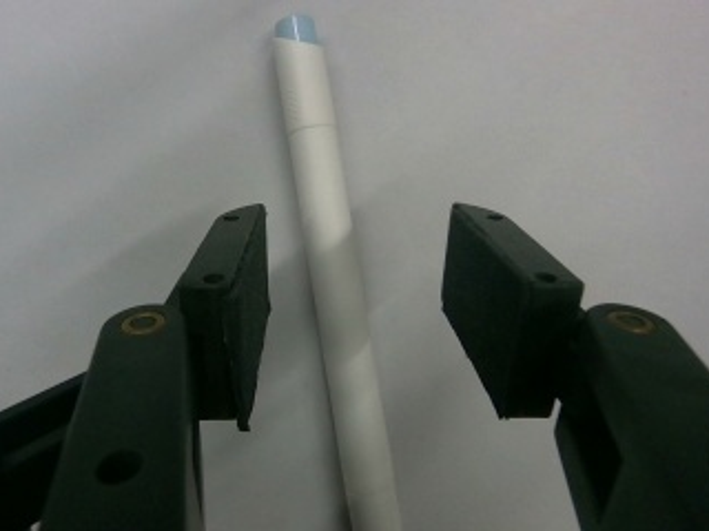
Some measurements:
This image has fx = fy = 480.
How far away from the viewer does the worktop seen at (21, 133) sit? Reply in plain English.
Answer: Looks like 0.118 m.
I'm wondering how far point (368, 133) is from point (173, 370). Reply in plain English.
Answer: Somewhere around 0.090 m.
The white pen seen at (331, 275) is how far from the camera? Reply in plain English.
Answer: Roughly 0.120 m from the viewpoint.
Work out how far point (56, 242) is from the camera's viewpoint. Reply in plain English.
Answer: 0.119 m or so.
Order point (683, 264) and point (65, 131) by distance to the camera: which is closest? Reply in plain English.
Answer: Point (65, 131) sits closer.
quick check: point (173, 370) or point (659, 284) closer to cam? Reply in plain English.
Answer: That would be point (173, 370).
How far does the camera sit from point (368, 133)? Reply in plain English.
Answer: 0.132 m, roughly.
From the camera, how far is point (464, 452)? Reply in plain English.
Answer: It's about 0.135 m away.
